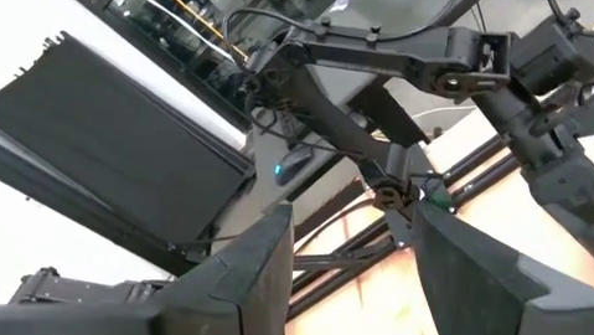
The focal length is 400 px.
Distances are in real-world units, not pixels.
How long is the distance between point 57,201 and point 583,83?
0.706 m

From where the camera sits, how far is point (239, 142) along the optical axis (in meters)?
3.721

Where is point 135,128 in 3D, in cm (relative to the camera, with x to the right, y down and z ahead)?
(-125.2, -30.8, 320.0)

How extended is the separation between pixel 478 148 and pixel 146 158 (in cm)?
289.4

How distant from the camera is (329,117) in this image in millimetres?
568

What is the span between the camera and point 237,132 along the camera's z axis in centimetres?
372.7

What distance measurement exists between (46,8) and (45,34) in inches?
8.39

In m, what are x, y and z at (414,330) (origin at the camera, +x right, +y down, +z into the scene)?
(0.179, 0.246, 0.607)

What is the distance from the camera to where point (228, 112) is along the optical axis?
3734 mm

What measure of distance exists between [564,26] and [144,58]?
11.599ft

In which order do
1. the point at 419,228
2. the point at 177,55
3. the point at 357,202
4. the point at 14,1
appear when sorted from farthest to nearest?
the point at 177,55
the point at 14,1
the point at 357,202
the point at 419,228

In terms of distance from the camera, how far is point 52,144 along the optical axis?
9.584 ft

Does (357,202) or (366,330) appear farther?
(357,202)

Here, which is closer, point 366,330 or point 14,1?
point 366,330

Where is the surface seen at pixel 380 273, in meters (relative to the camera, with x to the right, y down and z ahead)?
(0.151, 0.191, 0.727)

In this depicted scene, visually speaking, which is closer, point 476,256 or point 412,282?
point 476,256

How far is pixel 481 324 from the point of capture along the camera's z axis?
70mm

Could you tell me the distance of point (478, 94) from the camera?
461 mm

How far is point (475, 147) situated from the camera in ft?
2.360

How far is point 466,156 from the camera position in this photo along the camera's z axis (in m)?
0.708

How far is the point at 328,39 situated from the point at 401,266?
0.420 meters

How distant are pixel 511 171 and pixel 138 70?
3.354 m

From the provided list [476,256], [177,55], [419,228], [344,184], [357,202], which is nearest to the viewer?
[476,256]
